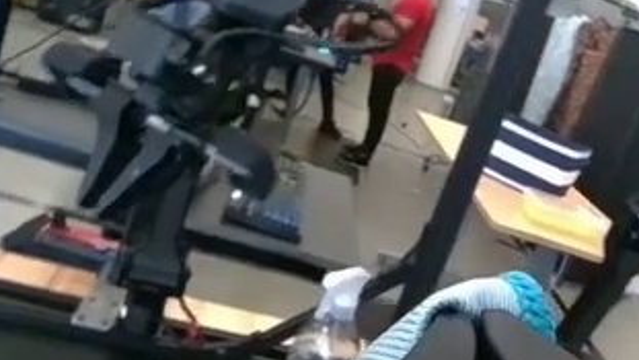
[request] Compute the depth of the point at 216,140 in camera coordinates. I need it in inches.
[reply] Looks like 20.3 in.
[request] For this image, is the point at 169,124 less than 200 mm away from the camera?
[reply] No
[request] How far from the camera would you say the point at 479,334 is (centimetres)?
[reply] 9.3 cm from the camera.
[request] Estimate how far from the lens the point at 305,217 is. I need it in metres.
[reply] Looks like 1.446 m.
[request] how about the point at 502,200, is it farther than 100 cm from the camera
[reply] Yes
